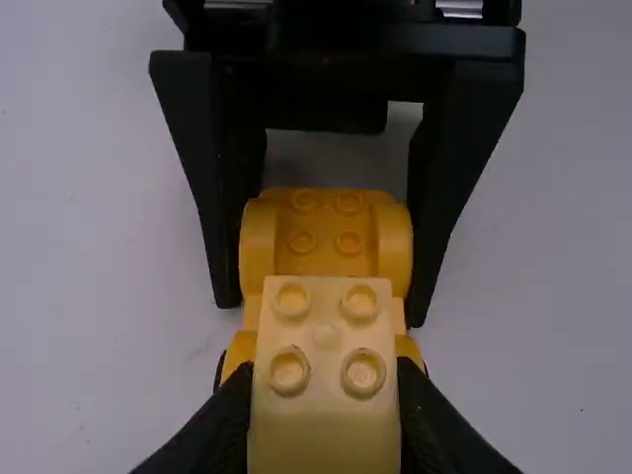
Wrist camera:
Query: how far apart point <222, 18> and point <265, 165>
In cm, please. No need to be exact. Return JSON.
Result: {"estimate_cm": 7}
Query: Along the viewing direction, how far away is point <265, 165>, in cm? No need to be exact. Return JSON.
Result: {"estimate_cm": 17}
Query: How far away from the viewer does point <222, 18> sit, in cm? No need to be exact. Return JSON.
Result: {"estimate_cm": 11}
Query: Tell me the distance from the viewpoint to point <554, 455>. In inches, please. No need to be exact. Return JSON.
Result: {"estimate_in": 5}
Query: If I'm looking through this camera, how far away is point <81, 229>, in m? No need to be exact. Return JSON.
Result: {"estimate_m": 0.15}
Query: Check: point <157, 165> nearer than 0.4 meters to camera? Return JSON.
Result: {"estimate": true}
